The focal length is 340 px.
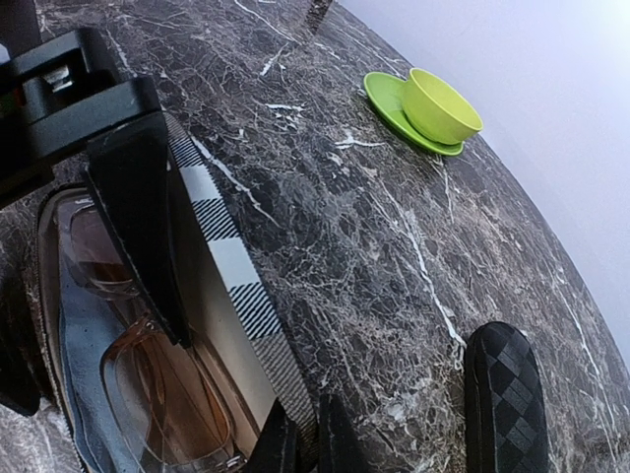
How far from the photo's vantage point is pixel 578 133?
396mm

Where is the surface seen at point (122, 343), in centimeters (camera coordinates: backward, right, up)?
(-12.4, -7.8, -4.5)

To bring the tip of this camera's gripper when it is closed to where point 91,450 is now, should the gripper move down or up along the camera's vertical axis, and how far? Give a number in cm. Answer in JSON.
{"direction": "down", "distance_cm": 3.1}

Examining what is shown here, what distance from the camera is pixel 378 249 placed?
0.244 metres

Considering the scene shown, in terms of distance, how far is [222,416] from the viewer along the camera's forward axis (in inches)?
4.65

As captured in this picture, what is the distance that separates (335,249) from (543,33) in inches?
20.47

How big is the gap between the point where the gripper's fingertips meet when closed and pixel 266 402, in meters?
0.013

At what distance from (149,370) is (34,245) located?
3.36 inches

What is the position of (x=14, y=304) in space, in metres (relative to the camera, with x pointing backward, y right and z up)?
(-0.119, -0.141, -0.033)

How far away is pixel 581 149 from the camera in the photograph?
1.311ft

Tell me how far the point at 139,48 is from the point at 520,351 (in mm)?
412

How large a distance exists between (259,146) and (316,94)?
0.414 ft

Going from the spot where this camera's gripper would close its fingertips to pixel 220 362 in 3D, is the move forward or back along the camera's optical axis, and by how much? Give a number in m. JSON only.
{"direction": "forward", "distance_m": 0.026}

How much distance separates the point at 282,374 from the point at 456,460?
0.571ft

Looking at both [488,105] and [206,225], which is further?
[488,105]

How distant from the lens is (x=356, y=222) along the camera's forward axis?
9.84 inches

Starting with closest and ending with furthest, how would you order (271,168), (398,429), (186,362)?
(186,362)
(398,429)
(271,168)

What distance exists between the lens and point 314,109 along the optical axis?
1.030 ft

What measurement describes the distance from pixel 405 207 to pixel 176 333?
233mm

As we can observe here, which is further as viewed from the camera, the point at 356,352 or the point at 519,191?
the point at 519,191

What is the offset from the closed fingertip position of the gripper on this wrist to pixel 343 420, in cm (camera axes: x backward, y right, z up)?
(1.8, 0.9, 0.6)

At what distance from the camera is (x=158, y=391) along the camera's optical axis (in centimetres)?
11.9

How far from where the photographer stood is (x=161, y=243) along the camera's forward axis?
0.277 ft

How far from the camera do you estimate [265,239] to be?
206 mm

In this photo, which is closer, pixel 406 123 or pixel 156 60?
pixel 156 60

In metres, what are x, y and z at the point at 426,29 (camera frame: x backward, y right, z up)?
(-0.537, 0.234, 0.400)

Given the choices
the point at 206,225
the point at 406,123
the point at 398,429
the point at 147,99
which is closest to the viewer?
the point at 147,99
